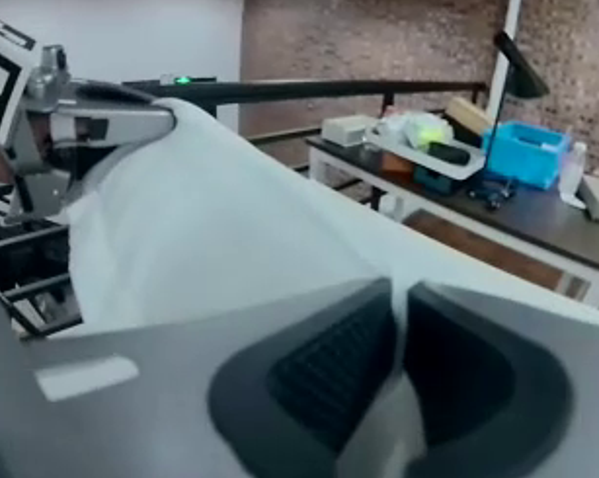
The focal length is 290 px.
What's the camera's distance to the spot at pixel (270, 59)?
The camera is 197.2 inches from the spot at pixel (270, 59).
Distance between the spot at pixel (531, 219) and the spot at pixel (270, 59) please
About 221.0 inches, straight-line.
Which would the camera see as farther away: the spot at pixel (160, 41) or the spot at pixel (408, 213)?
The more distant is the spot at pixel (160, 41).
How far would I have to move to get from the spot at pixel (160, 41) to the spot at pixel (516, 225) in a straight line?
I get 251.0 inches.
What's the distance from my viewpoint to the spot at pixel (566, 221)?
24.7 inches, roughly.
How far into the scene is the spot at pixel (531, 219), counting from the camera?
Its depth is about 25.8 inches.
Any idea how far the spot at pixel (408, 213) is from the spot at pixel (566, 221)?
58.7 inches
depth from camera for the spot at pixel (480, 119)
Looks like 37.5 inches.
